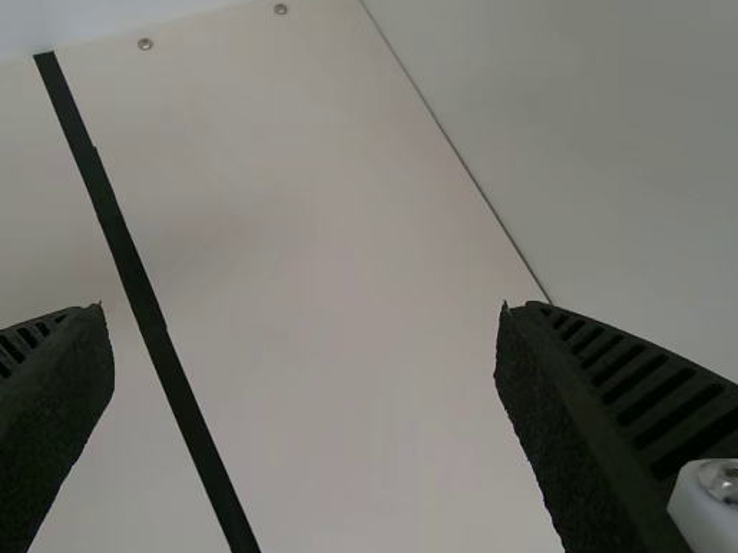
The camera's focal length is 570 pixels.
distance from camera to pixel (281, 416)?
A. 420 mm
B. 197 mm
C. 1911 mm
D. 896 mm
A. 420 mm

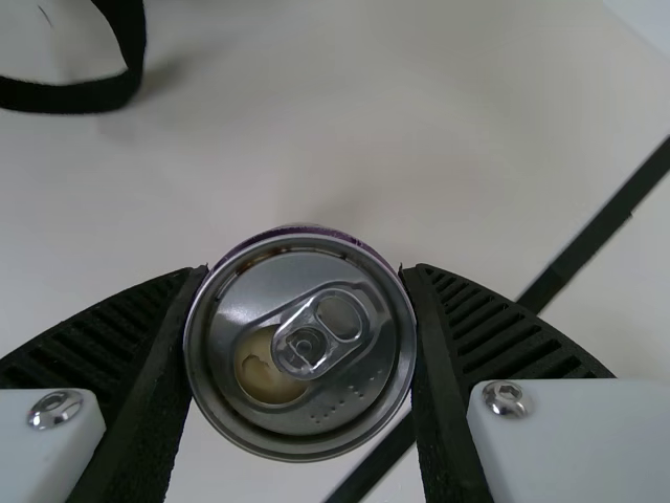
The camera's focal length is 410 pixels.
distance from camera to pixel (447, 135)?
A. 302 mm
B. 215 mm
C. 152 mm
A. 302 mm

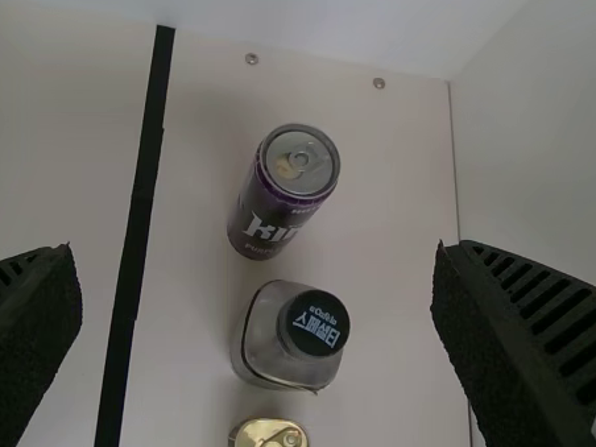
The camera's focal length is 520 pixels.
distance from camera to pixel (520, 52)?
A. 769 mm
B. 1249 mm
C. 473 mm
C. 473 mm

